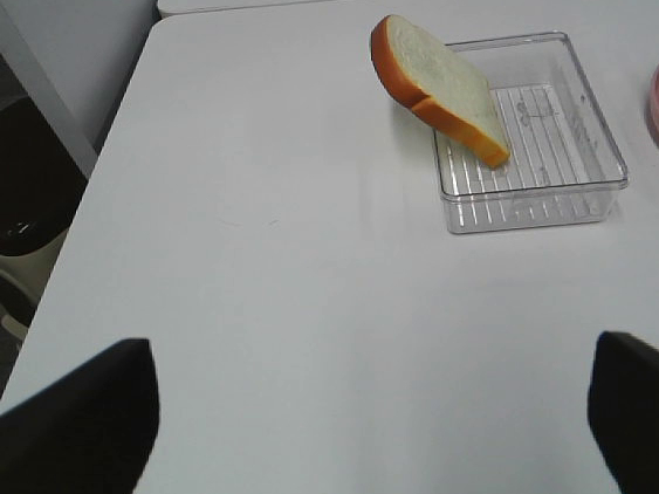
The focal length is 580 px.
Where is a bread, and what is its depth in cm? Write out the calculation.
Location: (423, 74)
Opposite edges: (371, 36), (505, 136)
Span in pixels = sqrt((505 - 371)^2 + (136 - 36)^2) = 167 px
Physical span ≈ 13.9 cm
Distance from the camera = focal length * physical span / span in pixels = 580 * 13.9 / 167 = 48.3 cm
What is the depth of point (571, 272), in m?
0.416
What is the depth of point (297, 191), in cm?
49.2
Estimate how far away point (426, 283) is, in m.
0.420
